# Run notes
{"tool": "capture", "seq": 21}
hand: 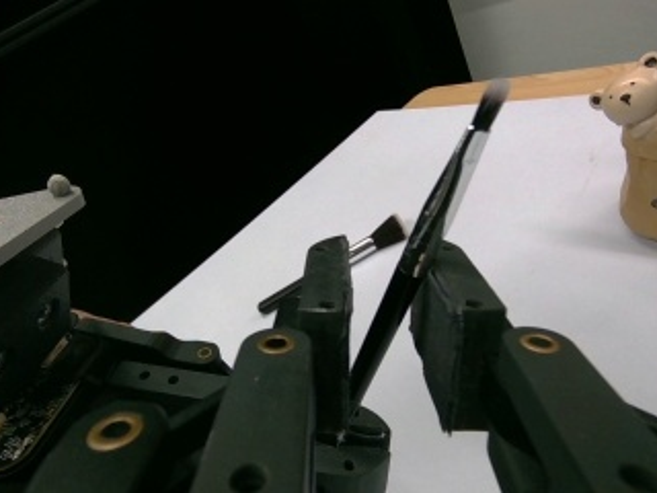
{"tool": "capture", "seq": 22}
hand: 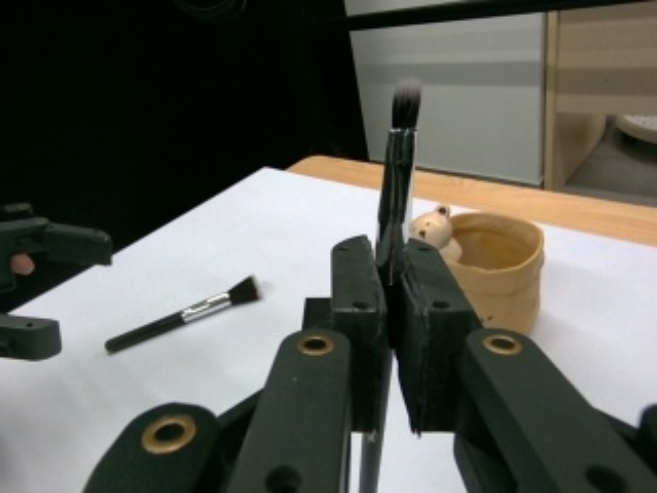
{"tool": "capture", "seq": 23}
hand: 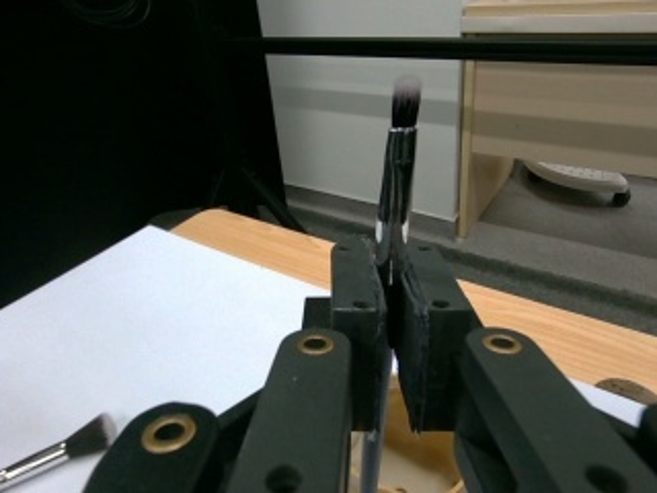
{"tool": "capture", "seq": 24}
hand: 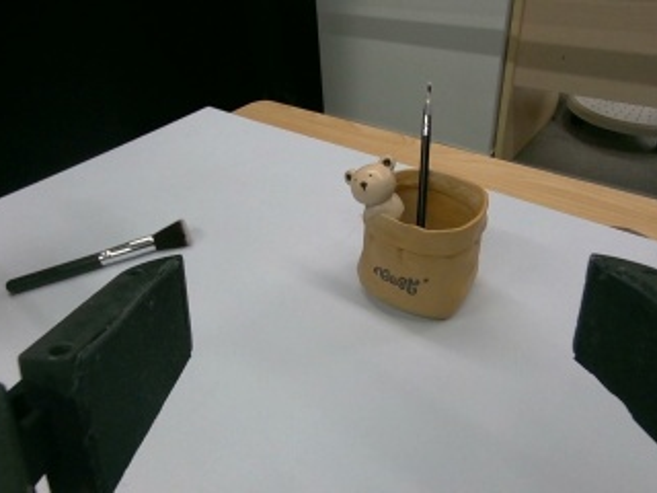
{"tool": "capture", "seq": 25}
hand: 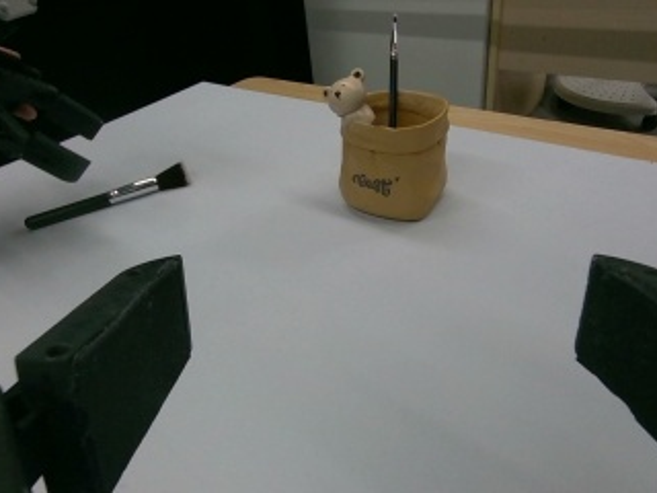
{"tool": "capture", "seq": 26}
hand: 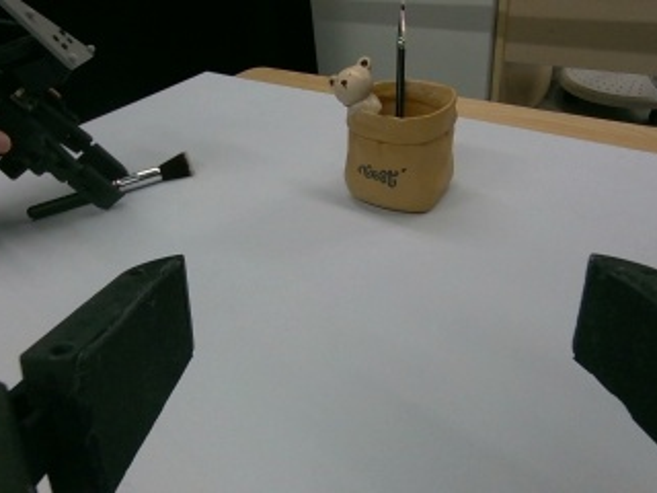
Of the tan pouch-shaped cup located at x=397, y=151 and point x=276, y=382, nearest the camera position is point x=276, y=382.
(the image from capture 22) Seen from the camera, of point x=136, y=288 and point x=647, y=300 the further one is point x=136, y=288.
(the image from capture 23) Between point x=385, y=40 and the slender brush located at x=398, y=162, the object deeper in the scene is point x=385, y=40.
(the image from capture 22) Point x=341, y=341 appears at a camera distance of 3 inches.
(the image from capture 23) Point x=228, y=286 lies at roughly 18 inches from the camera.
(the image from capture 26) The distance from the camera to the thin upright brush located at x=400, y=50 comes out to 13 inches.
